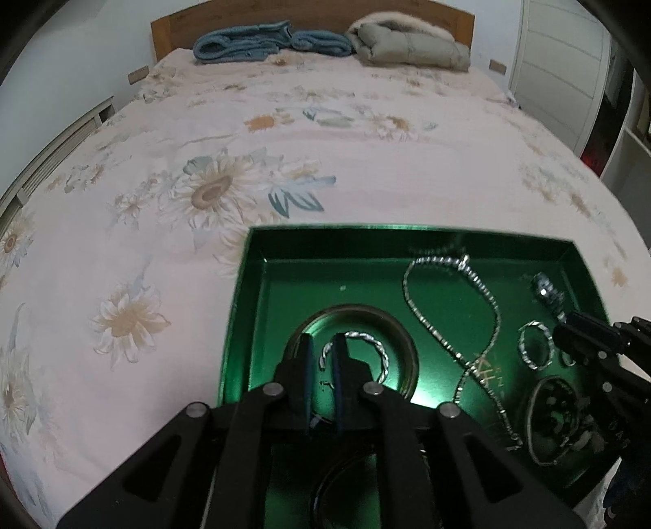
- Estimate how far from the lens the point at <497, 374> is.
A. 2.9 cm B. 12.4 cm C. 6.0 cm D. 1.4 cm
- B.
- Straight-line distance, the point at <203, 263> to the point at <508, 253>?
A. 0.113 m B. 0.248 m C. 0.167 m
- B.
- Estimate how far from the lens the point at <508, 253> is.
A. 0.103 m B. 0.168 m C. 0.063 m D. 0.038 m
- B.
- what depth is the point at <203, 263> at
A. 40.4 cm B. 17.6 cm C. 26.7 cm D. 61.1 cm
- B.
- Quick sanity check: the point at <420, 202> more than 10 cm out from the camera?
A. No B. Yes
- B.
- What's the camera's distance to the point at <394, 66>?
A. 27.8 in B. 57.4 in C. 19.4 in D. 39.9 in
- A.
